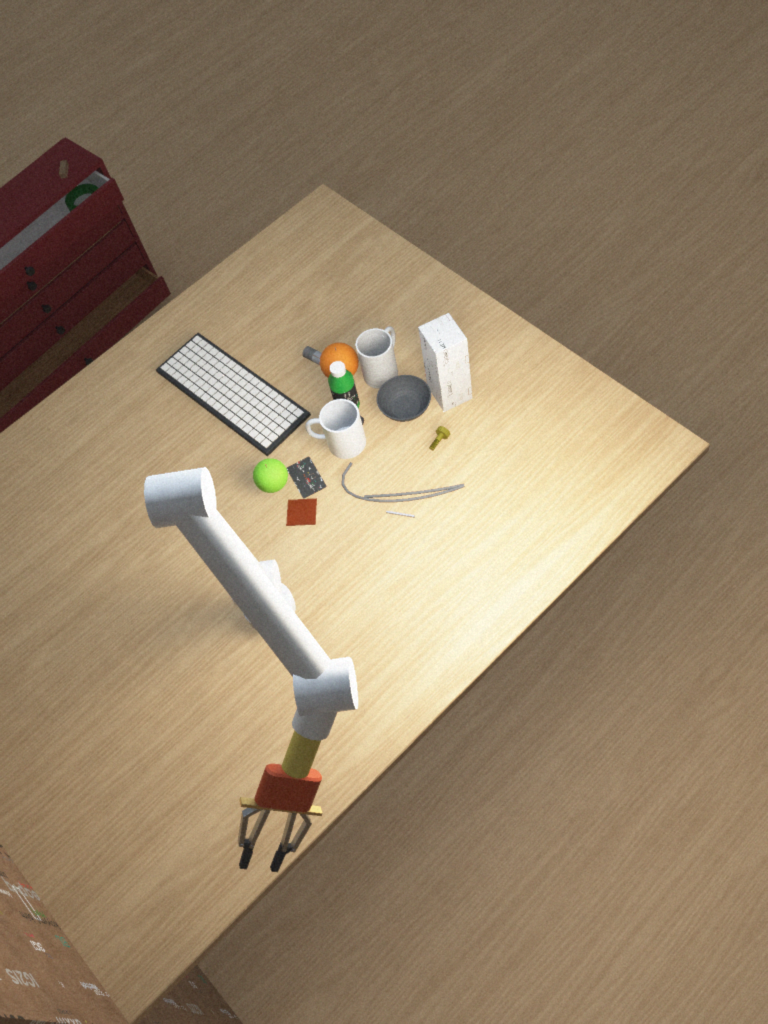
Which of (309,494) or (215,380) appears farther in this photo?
(215,380)

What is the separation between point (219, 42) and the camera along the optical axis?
13.322 ft

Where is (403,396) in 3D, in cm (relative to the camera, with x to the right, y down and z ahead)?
(4.1, -24.1, 208.2)

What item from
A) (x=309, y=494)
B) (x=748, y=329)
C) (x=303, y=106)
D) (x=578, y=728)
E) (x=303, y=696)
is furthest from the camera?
(x=303, y=106)

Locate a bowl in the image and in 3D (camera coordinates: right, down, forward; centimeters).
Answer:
[404, 398], at (4.3, -23.7, 207.9)

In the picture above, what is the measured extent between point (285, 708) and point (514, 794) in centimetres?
90.1

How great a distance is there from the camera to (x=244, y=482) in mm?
2034

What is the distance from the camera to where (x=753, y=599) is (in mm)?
2619

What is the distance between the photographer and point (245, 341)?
7.269ft

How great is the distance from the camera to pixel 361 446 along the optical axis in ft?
6.630

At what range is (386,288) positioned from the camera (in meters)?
2.237

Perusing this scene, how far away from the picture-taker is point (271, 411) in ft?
6.872

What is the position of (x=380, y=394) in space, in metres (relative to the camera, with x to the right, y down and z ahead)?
(-0.007, -0.242, 2.057)

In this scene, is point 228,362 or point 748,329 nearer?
point 228,362

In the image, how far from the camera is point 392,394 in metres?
2.078

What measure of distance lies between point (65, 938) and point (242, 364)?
1170mm

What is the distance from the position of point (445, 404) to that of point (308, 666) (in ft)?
2.710

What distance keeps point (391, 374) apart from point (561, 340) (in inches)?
46.69
